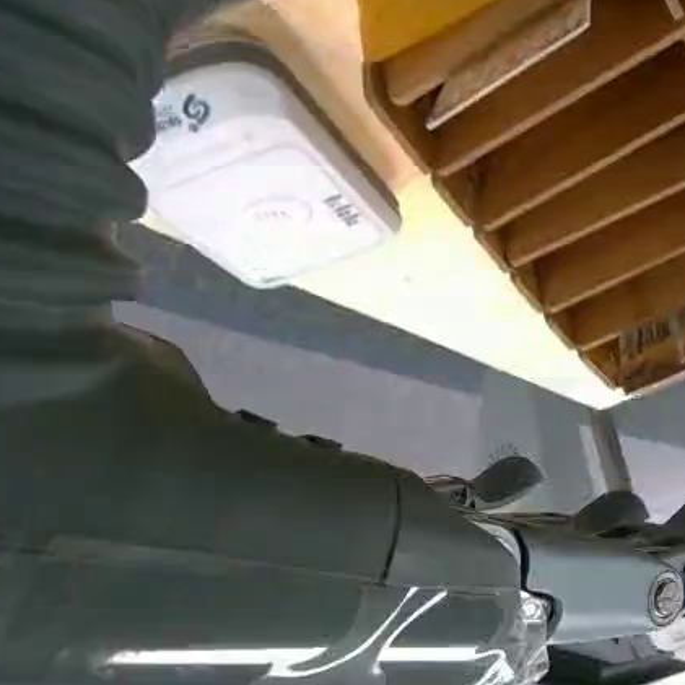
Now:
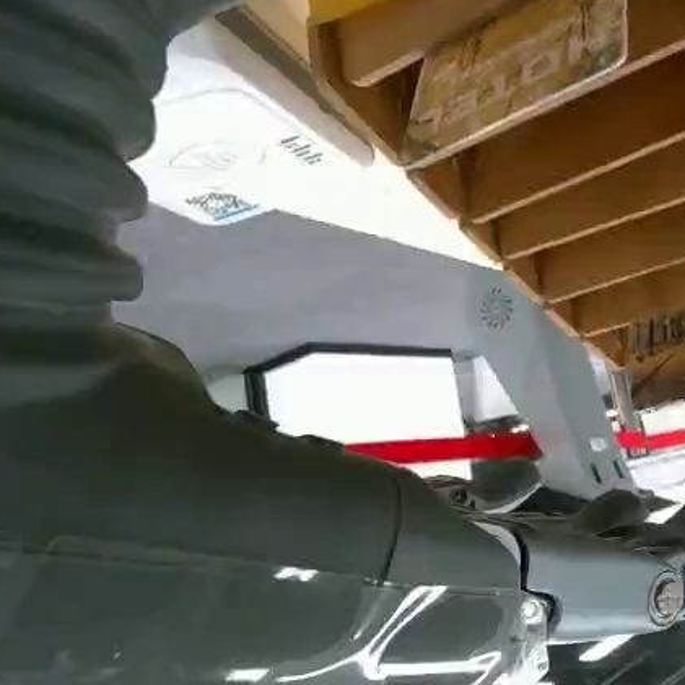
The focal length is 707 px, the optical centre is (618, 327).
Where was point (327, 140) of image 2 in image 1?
[364, 199]
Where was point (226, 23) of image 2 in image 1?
[294, 91]
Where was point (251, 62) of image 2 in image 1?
[309, 124]
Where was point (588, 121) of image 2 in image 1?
[574, 137]
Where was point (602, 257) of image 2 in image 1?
[592, 266]
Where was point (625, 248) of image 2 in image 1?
[611, 256]
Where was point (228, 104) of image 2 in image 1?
[288, 159]
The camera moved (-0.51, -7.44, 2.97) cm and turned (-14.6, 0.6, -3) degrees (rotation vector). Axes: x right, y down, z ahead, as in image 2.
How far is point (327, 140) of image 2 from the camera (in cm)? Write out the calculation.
Match in image 1: (364, 199)
Lens distortion: small
Without the rotation = (364, 199) rotated by (14.6, -0.6, 3) degrees = (346, -17)
Shift in y = -17 − 140 = -157 px
Pixels from centre = -17 − 327 = -344 px
Depth = (focal length × move down − pixels from centre × move ahead) ÷ shift = (707 × (-7.44) − (-344) × 2.97) ÷ (-157) = (-5260.08 − (-1021.68)) ÷ (-157) = -4238.4 ÷ (-157) = 27.0 cm
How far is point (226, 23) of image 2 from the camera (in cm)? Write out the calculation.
Match in image 1: (294, 91)
Lens distortion: small
Without the rotation = (294, 91) rotated by (14.6, -0.6, 3) degrees = (260, -156)
Shift in y = -156 − 23 = -179 px
Pixels from centre = -156 − 327 = -483 px
Depth = (focal length × move down − pixels from centre × move ahead) ÷ shift = (707 × (-7.44) − (-483) × 2.97) ÷ (-179) = (-5260.08 − (-1434.51)) ÷ (-179) = -3825.57 ÷ (-179) = 21.4 cm
